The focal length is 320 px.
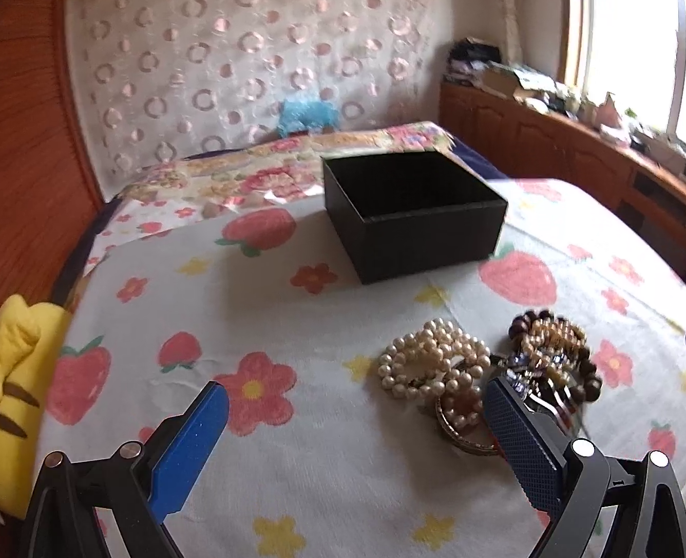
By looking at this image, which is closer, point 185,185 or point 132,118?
point 185,185

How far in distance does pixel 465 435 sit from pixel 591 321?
155 mm

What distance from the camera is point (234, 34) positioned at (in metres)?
1.369

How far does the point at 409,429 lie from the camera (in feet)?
0.503

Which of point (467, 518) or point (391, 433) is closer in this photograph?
point (467, 518)

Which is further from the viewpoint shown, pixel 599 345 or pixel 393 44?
pixel 393 44

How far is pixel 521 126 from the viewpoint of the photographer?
1353 millimetres

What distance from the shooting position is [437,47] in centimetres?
168.7

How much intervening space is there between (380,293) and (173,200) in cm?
97.7

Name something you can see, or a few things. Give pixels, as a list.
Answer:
- black box (411, 214)

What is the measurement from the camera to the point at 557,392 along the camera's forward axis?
0.456 ft

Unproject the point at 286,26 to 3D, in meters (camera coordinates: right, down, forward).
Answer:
(-0.356, -1.527, 1.434)

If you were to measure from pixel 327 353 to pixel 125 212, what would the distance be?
3.254 feet

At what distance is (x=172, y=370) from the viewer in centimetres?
18.5

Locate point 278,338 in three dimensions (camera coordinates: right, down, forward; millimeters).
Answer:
(-43, 39, 204)

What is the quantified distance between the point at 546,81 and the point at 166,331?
2.017 m

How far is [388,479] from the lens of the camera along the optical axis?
0.133 m

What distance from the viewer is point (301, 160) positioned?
1.170 meters
